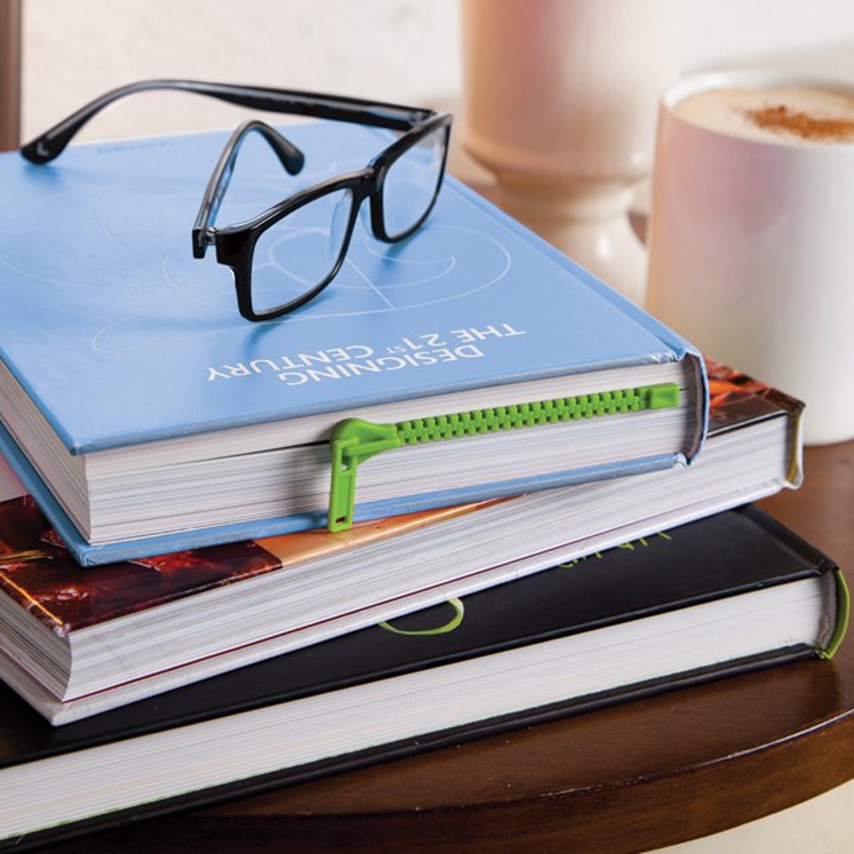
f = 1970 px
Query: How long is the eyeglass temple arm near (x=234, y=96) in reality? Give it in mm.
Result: 149
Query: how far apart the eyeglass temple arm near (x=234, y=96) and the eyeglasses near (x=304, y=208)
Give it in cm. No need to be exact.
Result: 9
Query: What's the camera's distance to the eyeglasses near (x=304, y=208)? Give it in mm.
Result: 649
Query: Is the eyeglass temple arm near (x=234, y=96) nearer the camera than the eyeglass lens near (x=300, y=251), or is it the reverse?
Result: eyeglass lens
